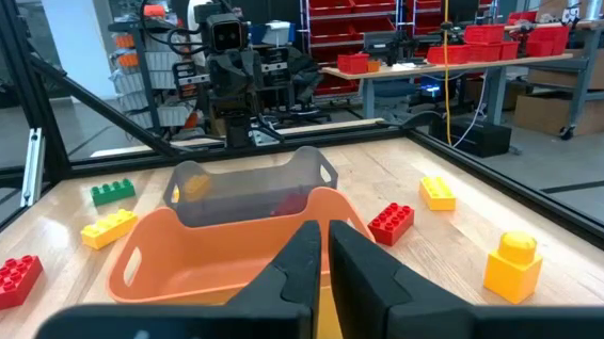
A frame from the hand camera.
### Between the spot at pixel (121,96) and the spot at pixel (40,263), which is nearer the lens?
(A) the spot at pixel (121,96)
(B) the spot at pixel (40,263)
B

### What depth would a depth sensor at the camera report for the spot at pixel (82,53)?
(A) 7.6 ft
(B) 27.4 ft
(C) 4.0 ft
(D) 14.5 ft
D

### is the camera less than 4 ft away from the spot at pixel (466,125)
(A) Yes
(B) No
B

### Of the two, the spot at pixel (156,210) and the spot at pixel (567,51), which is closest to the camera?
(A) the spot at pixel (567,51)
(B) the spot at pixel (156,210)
B

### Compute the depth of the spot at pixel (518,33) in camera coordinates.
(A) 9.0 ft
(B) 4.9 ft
A

